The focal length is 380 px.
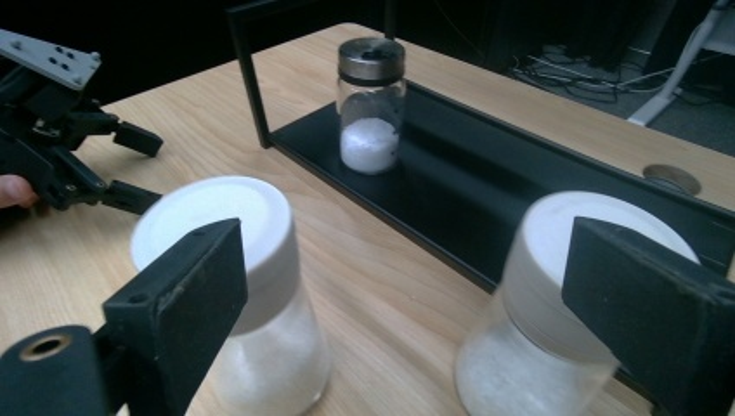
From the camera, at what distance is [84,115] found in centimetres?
31.3

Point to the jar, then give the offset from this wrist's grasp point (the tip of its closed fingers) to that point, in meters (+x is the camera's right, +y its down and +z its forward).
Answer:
(555,286), offset (0.040, 0.014, -0.015)

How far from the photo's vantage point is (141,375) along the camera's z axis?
0.060 m

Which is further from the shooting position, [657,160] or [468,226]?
[657,160]

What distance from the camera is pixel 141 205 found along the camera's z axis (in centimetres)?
29.6

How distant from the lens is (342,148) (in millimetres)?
332

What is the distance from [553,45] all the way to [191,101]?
2.384 m

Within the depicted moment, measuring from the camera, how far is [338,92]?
29.8 cm

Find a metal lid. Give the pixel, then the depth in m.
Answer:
(370, 63), 0.269 m

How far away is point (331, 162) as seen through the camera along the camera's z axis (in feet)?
1.136

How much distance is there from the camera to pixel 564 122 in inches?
16.66

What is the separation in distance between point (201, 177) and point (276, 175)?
6.8 cm

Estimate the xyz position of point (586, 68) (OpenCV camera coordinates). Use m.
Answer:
(1.215, -0.776, 2.076)

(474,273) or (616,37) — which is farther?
(616,37)

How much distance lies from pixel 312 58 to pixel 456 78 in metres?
0.205

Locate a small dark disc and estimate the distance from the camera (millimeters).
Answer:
[668, 179], 352 millimeters

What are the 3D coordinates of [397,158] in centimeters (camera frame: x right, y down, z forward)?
(2.8, -4.6, 35.3)

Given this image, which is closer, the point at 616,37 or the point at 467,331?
the point at 467,331

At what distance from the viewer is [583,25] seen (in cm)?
205.8

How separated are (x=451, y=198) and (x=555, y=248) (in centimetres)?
19.4
